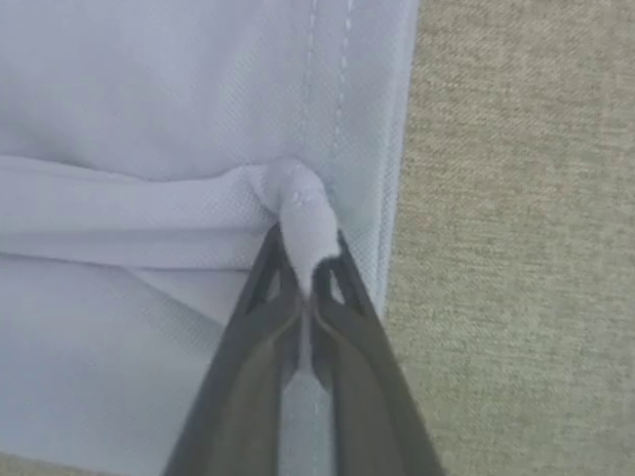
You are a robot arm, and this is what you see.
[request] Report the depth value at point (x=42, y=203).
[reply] Approximately 4.2 inches.
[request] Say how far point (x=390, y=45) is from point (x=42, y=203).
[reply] Around 3.2 inches.
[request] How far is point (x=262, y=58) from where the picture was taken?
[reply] 4.1 inches, roughly.
